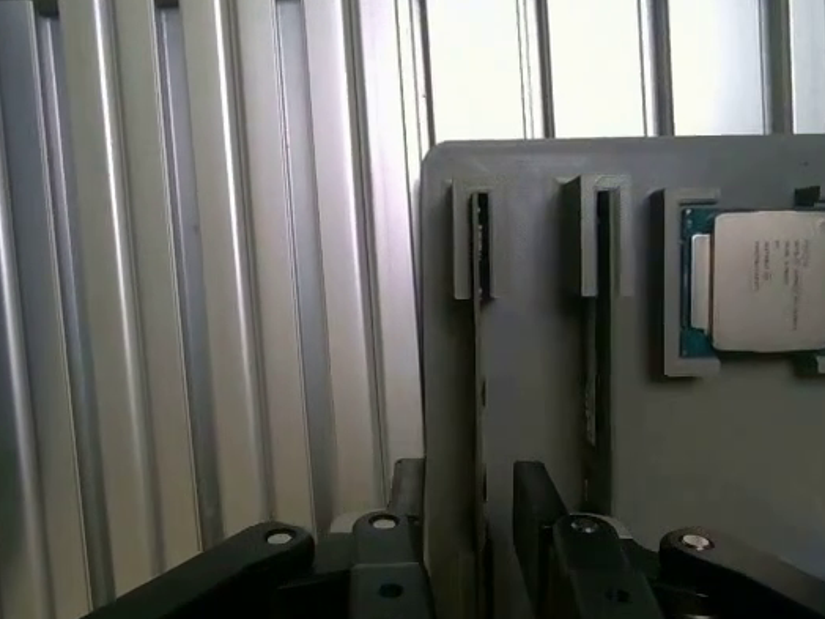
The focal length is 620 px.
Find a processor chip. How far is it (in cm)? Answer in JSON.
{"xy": [773, 282], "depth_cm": 18.4}
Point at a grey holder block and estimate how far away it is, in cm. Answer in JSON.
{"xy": [679, 366], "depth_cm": 19.0}
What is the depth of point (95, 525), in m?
0.212
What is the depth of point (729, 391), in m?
0.200
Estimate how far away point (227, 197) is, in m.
0.207
